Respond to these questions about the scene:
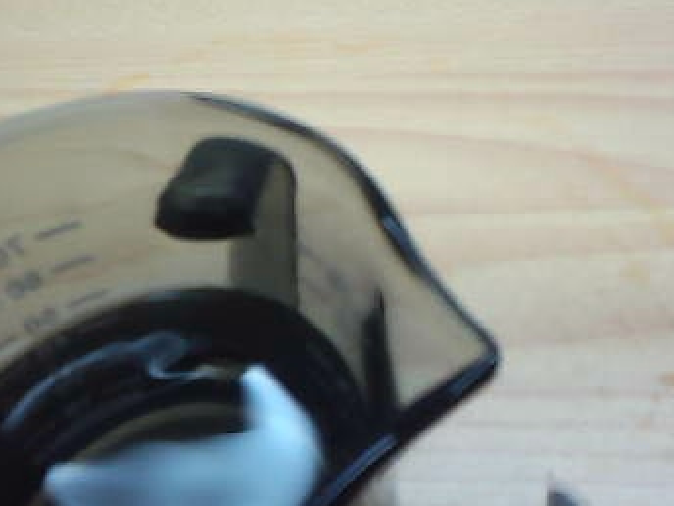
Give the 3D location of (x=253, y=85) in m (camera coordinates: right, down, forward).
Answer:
(-0.018, -0.037, 0.192)

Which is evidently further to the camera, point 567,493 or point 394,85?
point 394,85

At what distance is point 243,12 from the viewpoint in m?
0.214

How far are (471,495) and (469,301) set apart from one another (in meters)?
0.033

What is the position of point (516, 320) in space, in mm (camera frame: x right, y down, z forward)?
(28, 10, 141)

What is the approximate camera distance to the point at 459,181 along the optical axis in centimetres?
16.4

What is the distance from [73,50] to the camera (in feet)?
0.693

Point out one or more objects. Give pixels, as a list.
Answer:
- smoky grey measuring cup [100,383]

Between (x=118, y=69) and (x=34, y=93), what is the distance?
20mm

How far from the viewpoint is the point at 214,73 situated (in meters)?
0.197

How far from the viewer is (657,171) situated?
0.526 ft

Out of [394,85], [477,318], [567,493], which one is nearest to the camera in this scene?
[567,493]

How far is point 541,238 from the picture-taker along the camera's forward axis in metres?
0.152

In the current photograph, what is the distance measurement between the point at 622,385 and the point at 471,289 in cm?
2.7

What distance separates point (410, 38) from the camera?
0.650ft

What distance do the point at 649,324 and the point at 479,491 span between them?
0.038m

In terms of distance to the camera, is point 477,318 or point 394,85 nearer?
point 477,318

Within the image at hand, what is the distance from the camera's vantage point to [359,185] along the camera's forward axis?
16.5 cm
